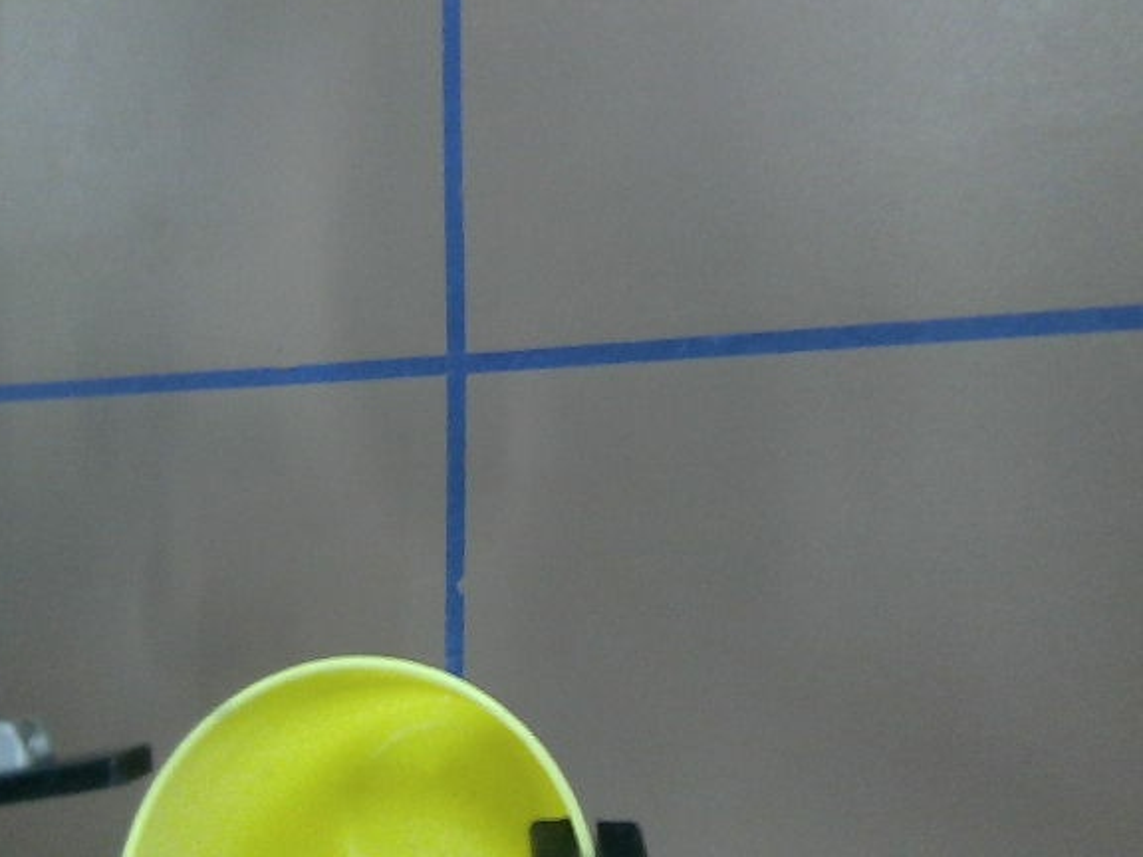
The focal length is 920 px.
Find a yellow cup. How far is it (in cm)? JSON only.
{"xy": [356, 756], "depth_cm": 20.5}
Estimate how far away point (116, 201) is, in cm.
52.9
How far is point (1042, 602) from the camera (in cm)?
36.8
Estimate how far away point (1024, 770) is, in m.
0.36
